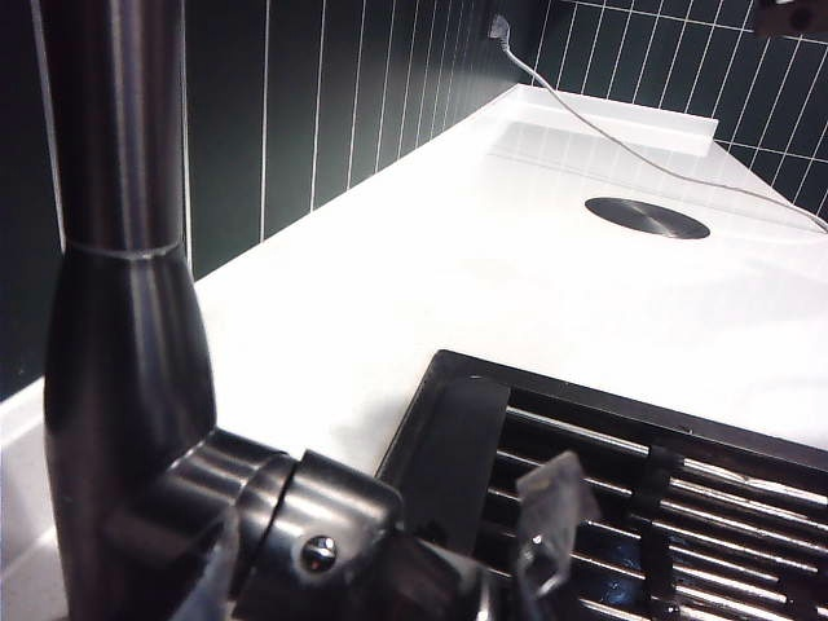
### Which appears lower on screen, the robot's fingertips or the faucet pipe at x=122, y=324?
The robot's fingertips are lower in the image.

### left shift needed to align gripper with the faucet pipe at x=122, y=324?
yes

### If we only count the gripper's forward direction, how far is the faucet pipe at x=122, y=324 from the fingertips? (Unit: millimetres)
Approximately 48 mm.

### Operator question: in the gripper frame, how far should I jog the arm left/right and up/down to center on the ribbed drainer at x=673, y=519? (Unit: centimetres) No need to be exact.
It's 16 cm to the right and 20 cm down.

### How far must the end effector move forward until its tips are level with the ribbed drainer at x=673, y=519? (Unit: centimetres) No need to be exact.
Approx. 19 cm.

